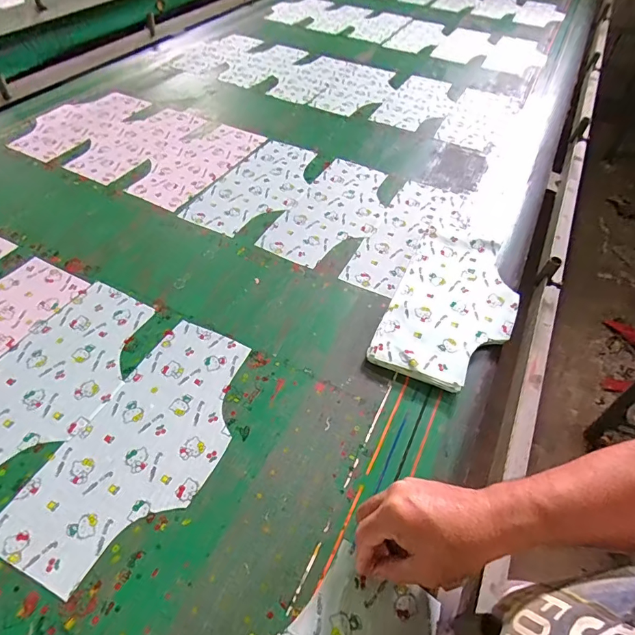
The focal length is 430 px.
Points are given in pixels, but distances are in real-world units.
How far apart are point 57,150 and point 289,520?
0.945 metres

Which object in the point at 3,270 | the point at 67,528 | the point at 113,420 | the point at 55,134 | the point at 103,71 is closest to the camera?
the point at 67,528

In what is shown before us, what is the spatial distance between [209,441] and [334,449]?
149mm

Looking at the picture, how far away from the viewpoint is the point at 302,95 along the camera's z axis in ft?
3.963

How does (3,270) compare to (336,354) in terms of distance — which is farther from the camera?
(3,270)

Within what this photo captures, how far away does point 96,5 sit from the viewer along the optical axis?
1.981m

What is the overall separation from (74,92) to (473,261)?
1193 mm

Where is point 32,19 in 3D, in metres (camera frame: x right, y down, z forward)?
(-1.157, -1.210, 1.756)

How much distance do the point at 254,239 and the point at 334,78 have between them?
81.2cm

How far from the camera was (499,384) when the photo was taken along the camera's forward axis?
599 millimetres

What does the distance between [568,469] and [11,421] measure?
0.615 metres

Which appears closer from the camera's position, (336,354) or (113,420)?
(113,420)

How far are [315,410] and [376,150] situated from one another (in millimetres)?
709

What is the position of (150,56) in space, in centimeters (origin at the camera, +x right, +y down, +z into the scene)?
(-52.9, -82.6, 136.8)

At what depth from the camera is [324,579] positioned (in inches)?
16.62

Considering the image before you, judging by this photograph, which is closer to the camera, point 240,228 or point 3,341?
point 3,341

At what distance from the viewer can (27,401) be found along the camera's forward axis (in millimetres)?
543

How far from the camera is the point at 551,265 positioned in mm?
686

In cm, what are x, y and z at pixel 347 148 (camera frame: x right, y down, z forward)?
(7.0, -40.1, 102.4)

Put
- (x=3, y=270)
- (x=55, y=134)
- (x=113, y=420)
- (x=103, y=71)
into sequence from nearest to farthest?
(x=113, y=420), (x=3, y=270), (x=55, y=134), (x=103, y=71)

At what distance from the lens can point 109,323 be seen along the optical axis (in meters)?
0.630

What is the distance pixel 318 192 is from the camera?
870mm

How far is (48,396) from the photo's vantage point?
0.548 metres
